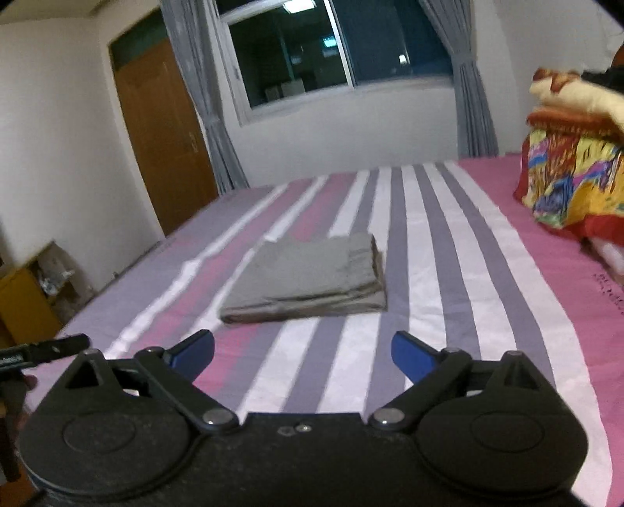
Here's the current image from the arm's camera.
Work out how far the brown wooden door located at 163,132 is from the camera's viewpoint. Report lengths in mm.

2072

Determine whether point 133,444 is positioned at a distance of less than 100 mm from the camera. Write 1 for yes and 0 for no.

1

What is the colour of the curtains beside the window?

Grey

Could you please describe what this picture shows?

The picture shows a bedroom in which a folded cloth lies on a bed with a striped cover, with a black gripper in the foreground and a window, curtains and a door behind.

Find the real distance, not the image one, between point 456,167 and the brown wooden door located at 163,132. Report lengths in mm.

2248

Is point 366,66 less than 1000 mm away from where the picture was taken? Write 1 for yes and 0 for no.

0

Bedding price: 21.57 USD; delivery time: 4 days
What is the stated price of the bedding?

21.57 USD

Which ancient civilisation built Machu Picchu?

The Inca civilisation

